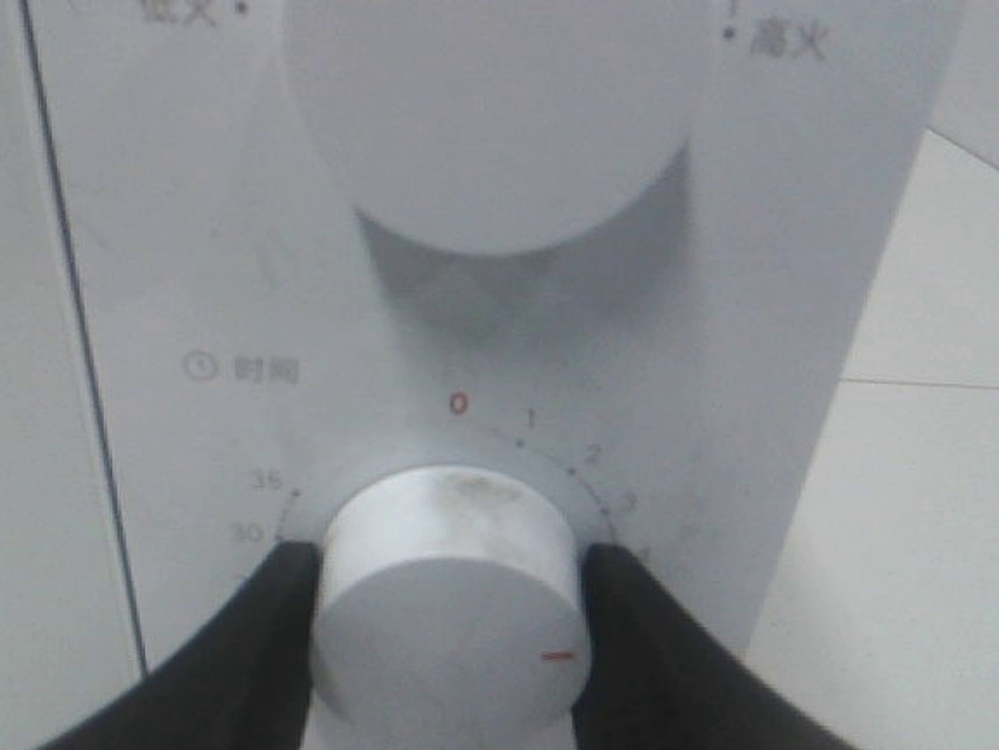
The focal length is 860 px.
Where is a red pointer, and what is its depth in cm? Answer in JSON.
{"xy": [553, 655], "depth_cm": 10.6}
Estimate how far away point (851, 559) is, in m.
0.28
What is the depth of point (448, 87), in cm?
7.4
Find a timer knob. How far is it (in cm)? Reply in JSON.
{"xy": [443, 631], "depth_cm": 10.5}
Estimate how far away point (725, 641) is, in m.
0.13
